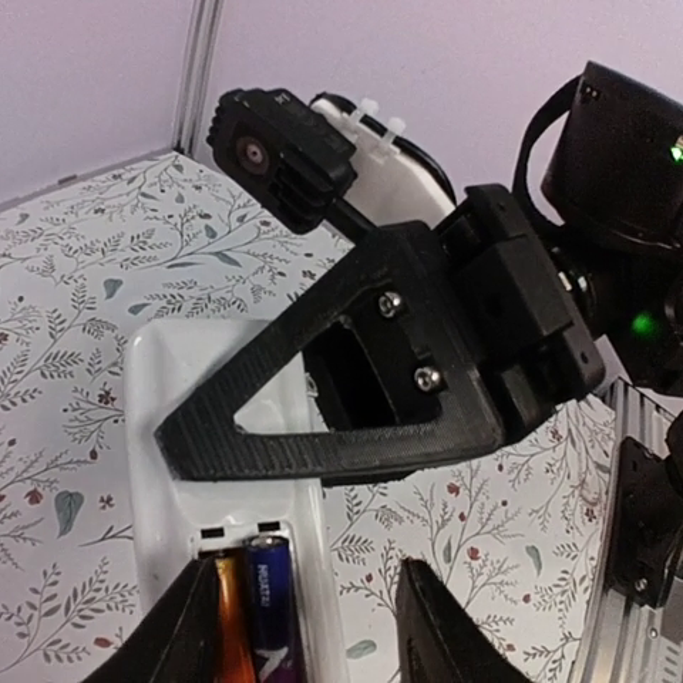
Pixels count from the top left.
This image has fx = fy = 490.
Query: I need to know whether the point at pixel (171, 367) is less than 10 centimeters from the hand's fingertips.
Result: Yes
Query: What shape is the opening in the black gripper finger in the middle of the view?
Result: It's roughly triangular.
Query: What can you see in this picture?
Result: A black robot gripper with a small camera mounted on it is over a white plastic object holding an orange and a blue battery, on a surface with a leafy floral pattern, and the tips of your own black fingers show at the bottom.
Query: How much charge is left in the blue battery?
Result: I can't tell how much charge it has left from a photo.
